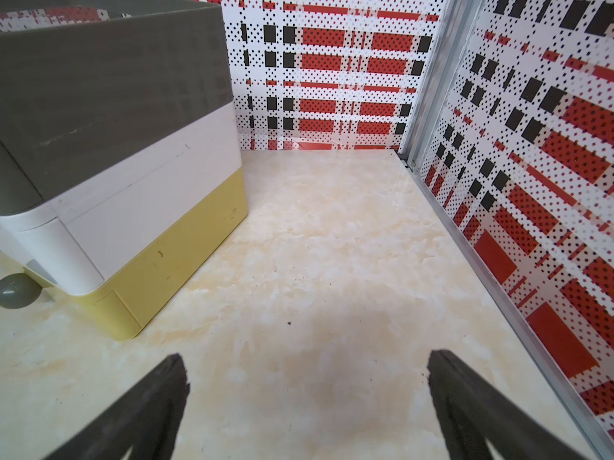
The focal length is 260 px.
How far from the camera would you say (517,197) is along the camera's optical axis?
1.078ft

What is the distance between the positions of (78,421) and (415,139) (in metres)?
0.581

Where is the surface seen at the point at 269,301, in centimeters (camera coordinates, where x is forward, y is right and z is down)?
(27.5, -3.9, 7.1)

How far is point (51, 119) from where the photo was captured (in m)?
0.135

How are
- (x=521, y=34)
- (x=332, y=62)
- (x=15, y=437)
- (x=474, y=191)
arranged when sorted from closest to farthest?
(x=15, y=437) → (x=521, y=34) → (x=474, y=191) → (x=332, y=62)

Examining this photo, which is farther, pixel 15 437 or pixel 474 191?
pixel 474 191

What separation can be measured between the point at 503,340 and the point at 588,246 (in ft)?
0.396

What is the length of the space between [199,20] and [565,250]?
0.408 m

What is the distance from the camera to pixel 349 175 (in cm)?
44.0

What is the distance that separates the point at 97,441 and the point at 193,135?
0.698 ft

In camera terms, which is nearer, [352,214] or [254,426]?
[254,426]

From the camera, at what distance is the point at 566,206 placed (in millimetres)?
273

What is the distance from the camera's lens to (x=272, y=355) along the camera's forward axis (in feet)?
0.784

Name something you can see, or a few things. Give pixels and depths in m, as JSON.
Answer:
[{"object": "drawer", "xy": [94, 159], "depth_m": 0.159}]

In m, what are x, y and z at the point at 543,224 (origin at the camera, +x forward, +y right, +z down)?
(0.297, 0.273, -0.006)

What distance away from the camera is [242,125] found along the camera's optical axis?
488 mm

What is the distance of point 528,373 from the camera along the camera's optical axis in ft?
0.787

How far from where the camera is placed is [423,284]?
11.86 inches
